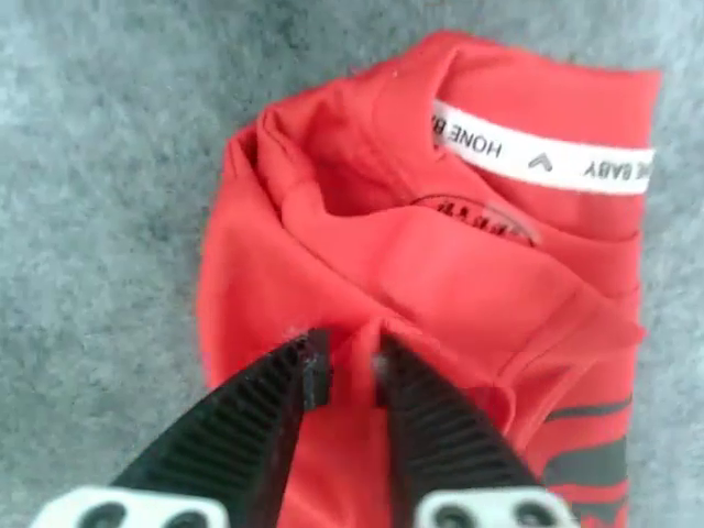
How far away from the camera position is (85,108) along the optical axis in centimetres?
14.2

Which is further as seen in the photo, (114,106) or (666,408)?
(666,408)

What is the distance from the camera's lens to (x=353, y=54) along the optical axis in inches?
5.62

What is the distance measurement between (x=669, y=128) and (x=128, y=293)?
17.2 cm

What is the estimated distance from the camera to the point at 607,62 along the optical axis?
142mm

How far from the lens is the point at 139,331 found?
162mm

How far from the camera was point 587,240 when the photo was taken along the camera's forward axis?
0.14 m

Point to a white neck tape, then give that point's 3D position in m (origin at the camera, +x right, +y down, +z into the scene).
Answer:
[539,160], at (0.052, -0.027, 0.134)

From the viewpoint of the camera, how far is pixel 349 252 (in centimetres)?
13.2

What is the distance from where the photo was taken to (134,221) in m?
0.15

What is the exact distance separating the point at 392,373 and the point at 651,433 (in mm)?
130

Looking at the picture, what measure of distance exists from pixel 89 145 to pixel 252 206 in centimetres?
5.5

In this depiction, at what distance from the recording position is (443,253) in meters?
0.13

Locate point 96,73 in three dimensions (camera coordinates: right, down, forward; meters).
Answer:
(-0.070, -0.052, 0.140)

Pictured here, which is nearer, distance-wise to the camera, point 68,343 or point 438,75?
point 438,75

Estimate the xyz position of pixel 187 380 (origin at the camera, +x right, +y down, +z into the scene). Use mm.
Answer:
(-54, 41, 170)

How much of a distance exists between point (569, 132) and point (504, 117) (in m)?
0.02
